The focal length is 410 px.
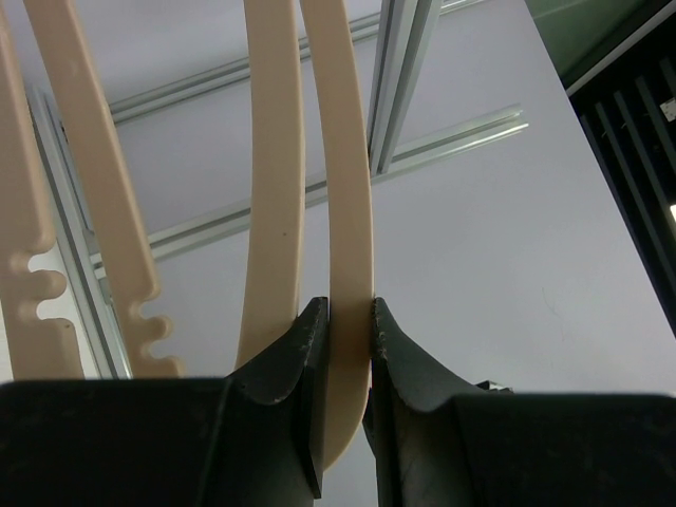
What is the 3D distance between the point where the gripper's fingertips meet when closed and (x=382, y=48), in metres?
0.256

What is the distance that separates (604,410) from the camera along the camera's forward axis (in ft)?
0.106

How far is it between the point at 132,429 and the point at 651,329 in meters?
0.952

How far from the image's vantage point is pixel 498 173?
0.790 m

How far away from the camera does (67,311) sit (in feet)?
1.893

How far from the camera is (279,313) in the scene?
132 millimetres

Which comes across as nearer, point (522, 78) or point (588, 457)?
point (588, 457)

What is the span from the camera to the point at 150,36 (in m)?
0.634

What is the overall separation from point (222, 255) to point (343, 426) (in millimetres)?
692

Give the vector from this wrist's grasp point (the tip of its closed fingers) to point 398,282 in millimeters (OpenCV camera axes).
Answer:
(102, 34, 620)

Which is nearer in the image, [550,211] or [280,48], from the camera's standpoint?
[280,48]

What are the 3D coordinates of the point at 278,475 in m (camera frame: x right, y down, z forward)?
(-0.010, 0.033, 0.060)

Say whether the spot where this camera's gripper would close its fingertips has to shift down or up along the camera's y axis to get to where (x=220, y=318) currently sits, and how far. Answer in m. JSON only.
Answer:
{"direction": "down", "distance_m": 0.101}

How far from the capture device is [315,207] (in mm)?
771

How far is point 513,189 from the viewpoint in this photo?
2.581 feet

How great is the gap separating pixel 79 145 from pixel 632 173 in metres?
2.597

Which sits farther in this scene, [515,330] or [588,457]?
[515,330]

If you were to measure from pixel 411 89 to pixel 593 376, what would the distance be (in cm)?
67.1

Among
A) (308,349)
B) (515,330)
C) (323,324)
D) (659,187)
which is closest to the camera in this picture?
(308,349)

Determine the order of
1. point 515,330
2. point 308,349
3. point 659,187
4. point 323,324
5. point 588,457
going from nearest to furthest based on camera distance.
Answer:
1. point 588,457
2. point 308,349
3. point 323,324
4. point 515,330
5. point 659,187

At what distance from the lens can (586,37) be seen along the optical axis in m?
1.720

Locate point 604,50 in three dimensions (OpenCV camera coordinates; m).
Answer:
(1.180, -0.922, 1.843)

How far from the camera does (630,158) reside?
84.46 inches

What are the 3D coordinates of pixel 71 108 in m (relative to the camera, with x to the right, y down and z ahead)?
(-0.083, -0.045, 0.125)

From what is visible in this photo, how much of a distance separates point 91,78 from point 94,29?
0.598 meters

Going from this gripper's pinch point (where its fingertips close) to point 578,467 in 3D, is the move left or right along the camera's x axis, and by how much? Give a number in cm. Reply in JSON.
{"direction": "right", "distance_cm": 1.6}

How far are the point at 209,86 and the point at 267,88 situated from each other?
2.432 ft
